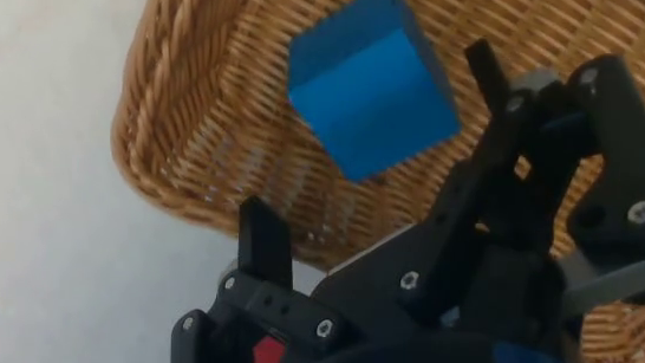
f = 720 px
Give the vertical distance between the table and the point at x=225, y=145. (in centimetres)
approx. 2.5 centimetres
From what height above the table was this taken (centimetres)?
approx. 31.2 centimetres
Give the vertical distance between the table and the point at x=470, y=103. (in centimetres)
approx. 1.5 centimetres
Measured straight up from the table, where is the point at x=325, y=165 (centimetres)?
approx. 1.9 centimetres
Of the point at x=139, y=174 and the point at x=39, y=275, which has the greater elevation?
the point at x=139, y=174
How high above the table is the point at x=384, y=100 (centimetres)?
approx. 7.0 centimetres
